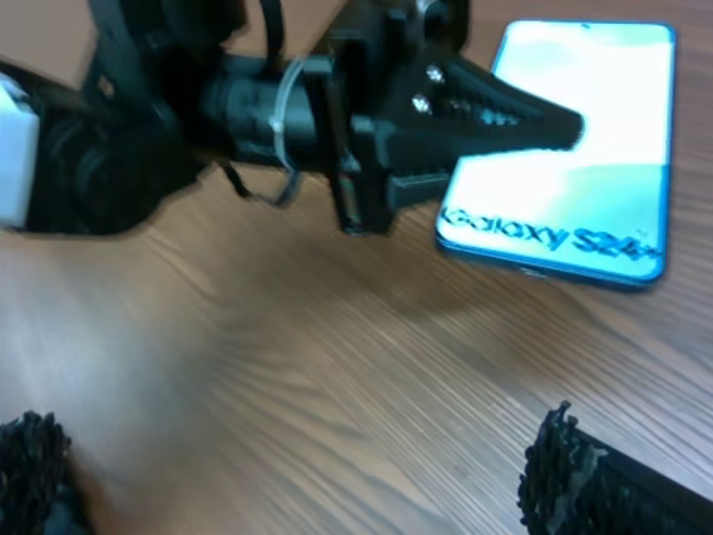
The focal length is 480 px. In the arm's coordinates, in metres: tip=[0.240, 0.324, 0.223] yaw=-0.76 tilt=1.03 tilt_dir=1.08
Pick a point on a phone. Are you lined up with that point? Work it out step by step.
Phone: pixel (559, 214)
Spot straight below the gripper: (465, 516)
Offset right in the picture ≈ 0.069 m
Offset up in the picture ≈ 0.085 m
Picture right, in the arm's axes = (cos(yaw), sin(yaw)) = (cos(-0.76), sin(-0.76)) = (0.725, -0.689)
Picture up, in the arm's axes = (-sin(yaw), cos(yaw)) = (0.689, 0.725)
Move = offset right × picture right + offset up × picture up = 0.069 × (0.725, -0.689) + 0.085 × (0.689, 0.725) = (0.109, 0.014) m
Goal = tip + move = (0.240, 0.324) + (0.109, 0.014) = (0.349, 0.338) m
Distance to move = √(0.109² + 0.014²) = 0.110 m
Lined up (within 0.02 m)? 0.110 ≥ 0.02, so no
